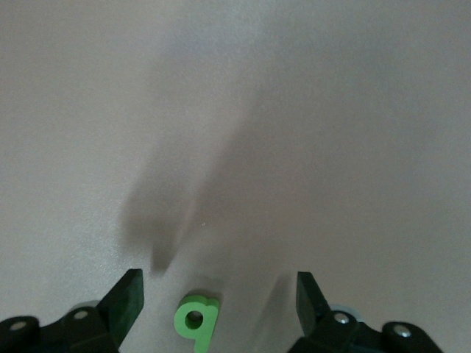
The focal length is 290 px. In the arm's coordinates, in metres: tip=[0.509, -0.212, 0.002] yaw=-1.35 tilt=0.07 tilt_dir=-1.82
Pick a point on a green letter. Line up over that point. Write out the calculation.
Green letter: at (195, 321)
Where the gripper would land: (219, 281)
Gap right in the image ≈ -0.015 m
Gap up in the image ≈ -0.023 m
Image right, in the arm's axes = (cos(yaw), sin(yaw)) = (cos(-1.35), sin(-1.35)) = (0.219, -0.976)
Image up, in the arm's axes = (-sin(yaw), cos(yaw)) = (0.976, 0.219)
Move = gap right × image right + gap up × image up = -0.015 × (0.219, -0.976) + (-0.023) × (0.976, 0.219) = (-0.026, 0.010) m
New position = tip + move = (0.509, -0.212) + (-0.026, 0.010) = (0.483, -0.202) m
Distance to move = √((-0.026)² + 0.010²) = 0.028 m
Lined up to begin with (within 0.02 m)? 0.028 ≥ 0.02, so no
